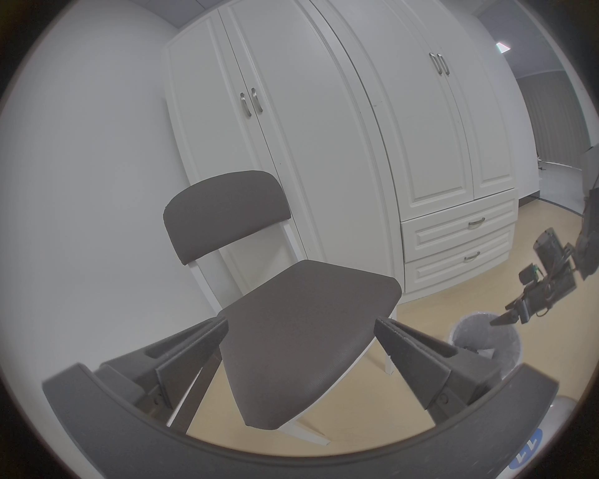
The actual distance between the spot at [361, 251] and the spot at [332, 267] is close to 228 millimetres.
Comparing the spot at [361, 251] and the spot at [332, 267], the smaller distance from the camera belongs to the spot at [332, 267].
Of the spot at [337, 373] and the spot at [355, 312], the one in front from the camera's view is the spot at [337, 373].
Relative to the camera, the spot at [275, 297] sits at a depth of 413 millimetres.
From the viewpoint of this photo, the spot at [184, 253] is 385 millimetres away.
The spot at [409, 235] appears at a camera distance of 573 millimetres.
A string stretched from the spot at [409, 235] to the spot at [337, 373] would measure 582 millimetres.
